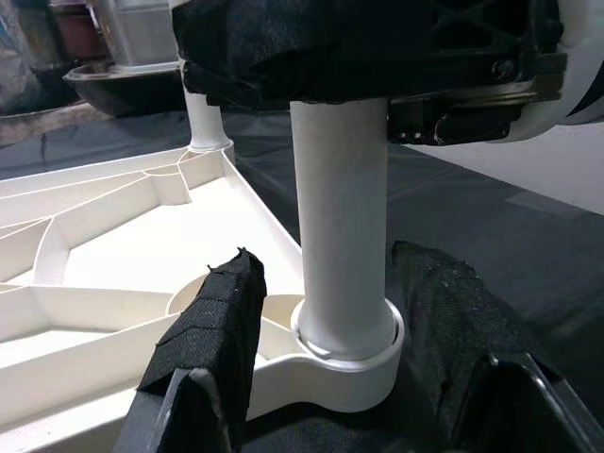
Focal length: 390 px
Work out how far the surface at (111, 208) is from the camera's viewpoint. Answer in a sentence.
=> The distance between the lens and the surface at (111, 208) is 307 mm.
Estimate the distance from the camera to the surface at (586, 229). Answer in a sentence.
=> The camera depth at the surface at (586, 229) is 274 mm.
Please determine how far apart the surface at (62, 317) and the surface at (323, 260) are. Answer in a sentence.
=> The real-world distance between the surface at (62, 317) and the surface at (323, 260) is approximately 156 mm.
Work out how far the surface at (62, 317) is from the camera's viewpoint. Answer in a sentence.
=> The distance between the camera and the surface at (62, 317) comes out to 202 mm.
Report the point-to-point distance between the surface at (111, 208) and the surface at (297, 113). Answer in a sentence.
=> The surface at (297, 113) lies at a distance from the surface at (111, 208) of about 245 mm.
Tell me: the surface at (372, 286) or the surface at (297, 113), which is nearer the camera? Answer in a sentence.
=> Of the surface at (372, 286) and the surface at (297, 113), the lower depth value goes to the surface at (297, 113).
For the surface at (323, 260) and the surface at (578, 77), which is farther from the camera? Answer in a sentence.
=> Between the surface at (323, 260) and the surface at (578, 77), the more distant from the lens is the surface at (323, 260).
